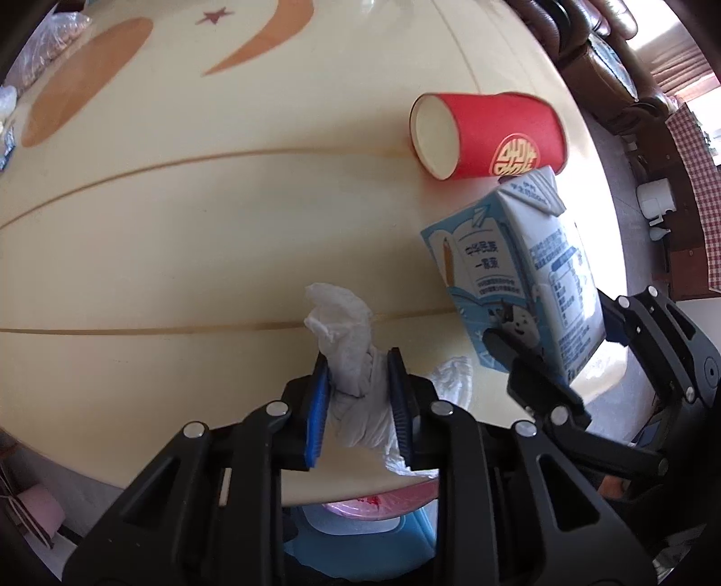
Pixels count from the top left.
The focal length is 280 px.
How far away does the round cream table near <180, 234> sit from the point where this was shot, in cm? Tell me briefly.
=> The camera sees the round cream table near <180, 234> at a depth of 13.0 cm.
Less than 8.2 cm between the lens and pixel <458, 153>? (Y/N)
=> N
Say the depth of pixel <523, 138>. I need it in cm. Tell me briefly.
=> The estimated depth of pixel <523, 138> from the camera is 12.0 cm.
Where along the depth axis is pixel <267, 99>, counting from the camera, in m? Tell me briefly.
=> Pixel <267, 99> sits 0.145 m from the camera.
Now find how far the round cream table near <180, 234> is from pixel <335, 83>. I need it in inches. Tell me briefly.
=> From pixel <335, 83> to the round cream table near <180, 234> it is 5.7 in.
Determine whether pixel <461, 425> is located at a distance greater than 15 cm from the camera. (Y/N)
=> N
